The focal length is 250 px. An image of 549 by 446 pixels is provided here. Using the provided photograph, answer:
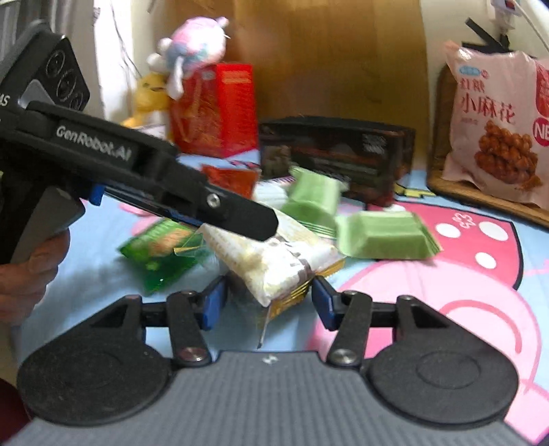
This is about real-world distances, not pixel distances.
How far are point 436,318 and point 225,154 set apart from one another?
1.588ft

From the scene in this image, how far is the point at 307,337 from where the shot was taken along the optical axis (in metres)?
0.130

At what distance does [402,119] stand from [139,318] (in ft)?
1.577

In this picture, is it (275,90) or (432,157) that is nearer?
(432,157)

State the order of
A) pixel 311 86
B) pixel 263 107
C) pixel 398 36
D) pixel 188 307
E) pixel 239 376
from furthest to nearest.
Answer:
pixel 263 107, pixel 311 86, pixel 398 36, pixel 188 307, pixel 239 376

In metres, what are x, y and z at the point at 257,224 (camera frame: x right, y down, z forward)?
(-0.006, 0.003, 0.115)

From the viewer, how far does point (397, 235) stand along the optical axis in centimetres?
17.4

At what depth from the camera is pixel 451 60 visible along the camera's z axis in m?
0.254

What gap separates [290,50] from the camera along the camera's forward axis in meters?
0.430

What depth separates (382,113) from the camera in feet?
1.347

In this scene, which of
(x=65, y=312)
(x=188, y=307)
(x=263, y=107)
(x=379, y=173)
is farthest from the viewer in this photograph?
(x=263, y=107)

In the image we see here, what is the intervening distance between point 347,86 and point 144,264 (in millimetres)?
442

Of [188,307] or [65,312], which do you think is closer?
[188,307]

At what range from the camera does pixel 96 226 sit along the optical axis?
0.279 meters

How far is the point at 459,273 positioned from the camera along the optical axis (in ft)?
0.474

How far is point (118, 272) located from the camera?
0.197 m

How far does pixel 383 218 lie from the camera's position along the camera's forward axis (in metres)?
0.198

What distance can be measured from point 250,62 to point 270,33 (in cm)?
8.7

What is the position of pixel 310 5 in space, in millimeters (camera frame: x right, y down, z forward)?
(74, -396, 345)

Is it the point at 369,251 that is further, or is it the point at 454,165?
the point at 454,165

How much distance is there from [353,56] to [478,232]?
1.175 feet

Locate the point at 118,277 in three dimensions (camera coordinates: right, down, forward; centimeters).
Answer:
(-13.3, 5.3, 19.1)

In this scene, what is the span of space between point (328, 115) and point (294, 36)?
0.588ft
